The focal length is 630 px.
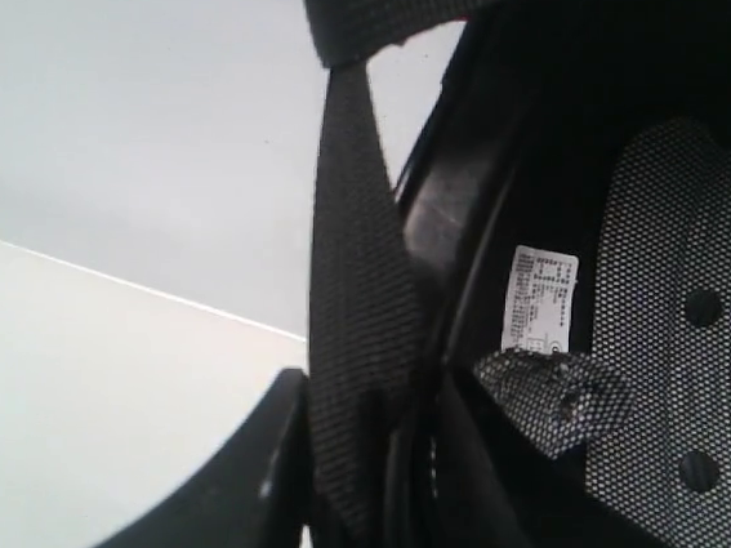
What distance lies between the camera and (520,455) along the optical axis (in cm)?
8.6

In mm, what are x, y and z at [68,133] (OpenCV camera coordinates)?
(-336, -160, 724)

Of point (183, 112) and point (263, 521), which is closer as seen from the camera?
point (263, 521)

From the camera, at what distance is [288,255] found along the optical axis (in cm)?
77.4

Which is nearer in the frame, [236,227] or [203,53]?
[203,53]

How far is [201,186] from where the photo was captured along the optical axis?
719 millimetres

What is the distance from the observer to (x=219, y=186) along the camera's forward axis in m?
0.707

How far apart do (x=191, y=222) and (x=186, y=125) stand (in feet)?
0.564

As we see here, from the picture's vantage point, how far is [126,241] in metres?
0.883

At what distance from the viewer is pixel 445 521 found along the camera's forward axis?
105 mm

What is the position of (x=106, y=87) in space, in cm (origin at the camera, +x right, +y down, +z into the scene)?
(-25.9, -18.7, 63.5)

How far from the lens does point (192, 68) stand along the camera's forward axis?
1.887 ft

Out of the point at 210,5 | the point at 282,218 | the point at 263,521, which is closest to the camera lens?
the point at 263,521

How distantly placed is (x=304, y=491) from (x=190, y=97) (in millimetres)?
564

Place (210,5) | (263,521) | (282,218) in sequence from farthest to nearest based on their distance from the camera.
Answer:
(282,218) > (210,5) > (263,521)

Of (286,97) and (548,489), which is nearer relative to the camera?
(548,489)

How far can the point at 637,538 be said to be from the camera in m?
0.067

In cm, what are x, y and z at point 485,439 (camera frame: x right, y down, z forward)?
(1.7, 2.3, 9.0)

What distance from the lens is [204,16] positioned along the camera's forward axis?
1.709ft

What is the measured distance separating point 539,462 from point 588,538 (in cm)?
1.8

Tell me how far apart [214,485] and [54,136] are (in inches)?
30.09

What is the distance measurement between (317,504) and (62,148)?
0.762 metres
